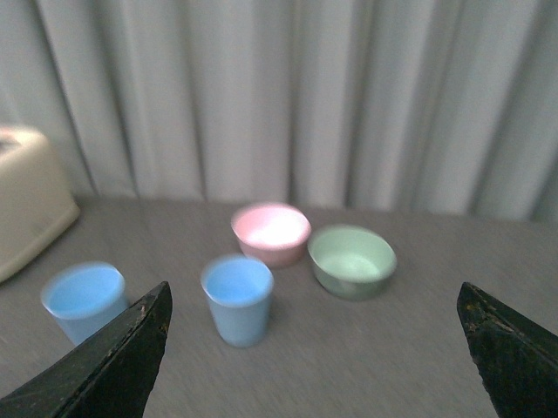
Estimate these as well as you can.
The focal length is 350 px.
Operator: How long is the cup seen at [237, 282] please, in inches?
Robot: 4.2
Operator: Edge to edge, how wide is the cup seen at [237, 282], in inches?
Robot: 2.8
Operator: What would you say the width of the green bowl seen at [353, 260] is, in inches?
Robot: 4.8
